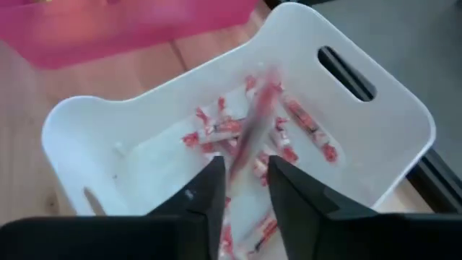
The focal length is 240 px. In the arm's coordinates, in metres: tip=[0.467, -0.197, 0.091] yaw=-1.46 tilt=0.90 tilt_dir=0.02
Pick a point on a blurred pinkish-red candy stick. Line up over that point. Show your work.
Blurred pinkish-red candy stick: at (254, 130)
Spot straight below the gripper: (231, 207)
Offset right in the image ~ 0.019 m
Offset up in the image ~ 0.063 m
Image right, in the arm's axes = (cos(yaw), sin(yaw)) = (cos(-1.46), sin(-1.46)) = (0.111, -0.994)
Image up, in the arm's axes = (-sin(yaw), cos(yaw)) = (0.994, 0.111)
Move = offset right * image right + offset up * image up = 0.019 * (0.111, -0.994) + 0.063 * (0.994, 0.111) = (0.065, -0.012) m
New position = tip + move = (0.467, -0.197) + (0.065, -0.012) = (0.532, -0.209) m
Distance to move = sqrt(0.065**2 + (-0.012)**2) = 0.066 m
Lined up before the move (within 0.02 m)? 0.066 >= 0.02, so no
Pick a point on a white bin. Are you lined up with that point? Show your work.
White bin: at (390, 144)
Spot straight below the gripper: (231, 207)
Offset right in the image ~ 0.104 m
Offset up in the image ~ 0.032 m
Image right, in the arm's axes = (cos(yaw), sin(yaw)) = (cos(-1.46), sin(-1.46)) = (0.111, -0.994)
Image up, in the arm's axes = (-sin(yaw), cos(yaw)) = (0.994, 0.111)
Move = offset right * image right + offset up * image up = 0.104 * (0.111, -0.994) + 0.032 * (0.994, 0.111) = (0.043, -0.100) m
New position = tip + move = (0.467, -0.197) + (0.043, -0.100) = (0.510, -0.297) m
Distance to move = sqrt(0.043**2 + (-0.100)**2) = 0.109 m
Lined up (within 0.02 m)? 0.109 >= 0.02, so no
